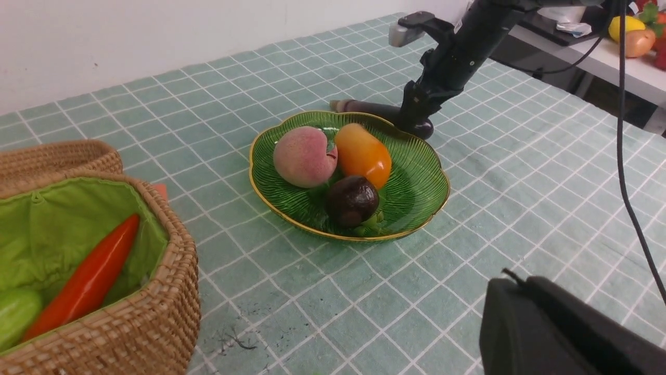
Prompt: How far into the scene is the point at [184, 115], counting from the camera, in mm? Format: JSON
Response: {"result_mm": 654}

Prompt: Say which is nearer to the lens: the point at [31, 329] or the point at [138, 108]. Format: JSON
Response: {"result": "point at [31, 329]"}

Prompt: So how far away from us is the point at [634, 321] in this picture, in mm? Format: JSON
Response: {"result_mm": 485}

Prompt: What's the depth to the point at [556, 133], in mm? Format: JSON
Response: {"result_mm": 767}

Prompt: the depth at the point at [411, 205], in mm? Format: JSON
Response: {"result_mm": 562}

